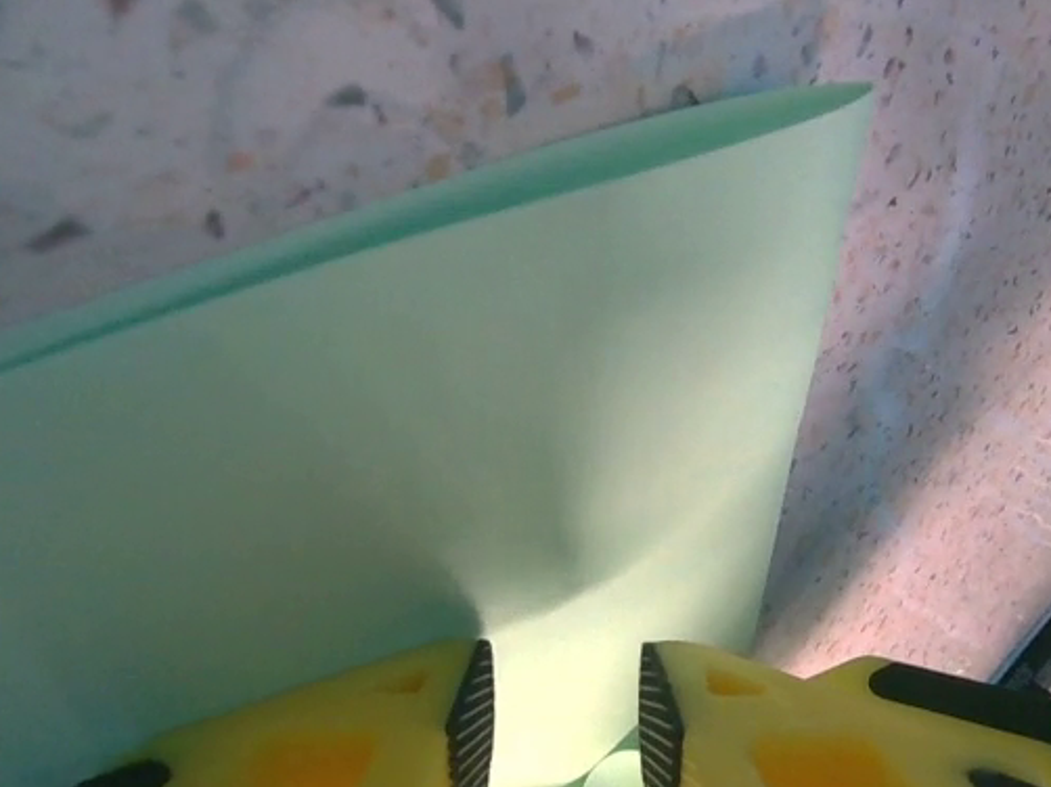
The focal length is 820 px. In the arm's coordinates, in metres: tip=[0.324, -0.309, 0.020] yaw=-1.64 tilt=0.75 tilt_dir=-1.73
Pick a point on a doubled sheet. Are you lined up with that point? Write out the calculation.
Doubled sheet: at (409, 423)
Spot straight below the gripper: (529, 646)
Error right in the picture ≈ -0.013 m
Error up in the picture ≈ 0.038 m
Picture right, in the arm's axes = (cos(yaw), sin(yaw)) = (cos(-1.64), sin(-1.64)) = (-0.069, -0.998)
Picture up, in the arm's axes = (-sin(yaw), cos(yaw)) = (0.998, -0.069)
Move = error right × picture right + error up × picture up = -0.013 × (-0.069, -0.998) + 0.038 × (0.998, -0.069) = (0.039, 0.010) m
New position = tip + move = (0.324, -0.309) + (0.039, 0.010) = (0.363, -0.299) m
Distance to move = √(0.039² + 0.010²) = 0.040 m
Lined up (within 0.02 m)? 0.040 ≥ 0.02, so no
